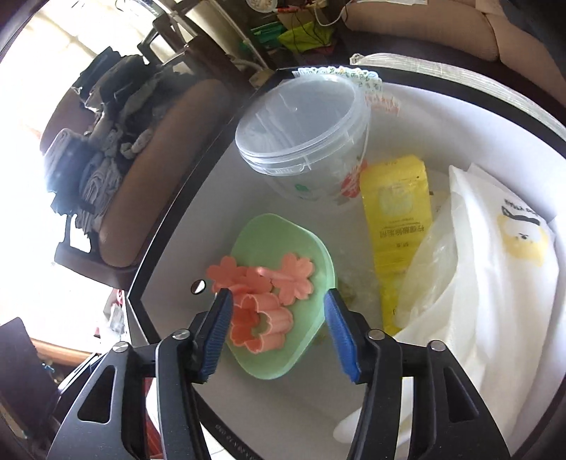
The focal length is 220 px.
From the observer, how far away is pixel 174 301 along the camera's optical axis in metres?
0.20

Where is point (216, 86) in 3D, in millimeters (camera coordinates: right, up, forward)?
(-204, 493, 577)

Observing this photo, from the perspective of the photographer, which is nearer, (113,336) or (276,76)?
(276,76)

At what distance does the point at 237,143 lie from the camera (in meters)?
0.16

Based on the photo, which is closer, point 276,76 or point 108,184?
point 276,76

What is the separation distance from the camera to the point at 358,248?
0.626 ft

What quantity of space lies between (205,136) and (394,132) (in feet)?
2.04

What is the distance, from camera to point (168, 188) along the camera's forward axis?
610 mm

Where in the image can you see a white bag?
(495, 283)

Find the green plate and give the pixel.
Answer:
[289,349]

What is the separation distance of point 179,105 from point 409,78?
0.69 meters

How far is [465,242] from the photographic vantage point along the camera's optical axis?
0.10 m

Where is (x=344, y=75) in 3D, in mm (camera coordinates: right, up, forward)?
(51, 123, 129)

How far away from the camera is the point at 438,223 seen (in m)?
0.13

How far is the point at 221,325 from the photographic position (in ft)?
0.30

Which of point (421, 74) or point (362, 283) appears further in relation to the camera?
point (362, 283)

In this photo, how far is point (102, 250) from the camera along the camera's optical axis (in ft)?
1.73

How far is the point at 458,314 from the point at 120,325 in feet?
3.03

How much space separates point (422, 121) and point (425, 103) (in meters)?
0.02
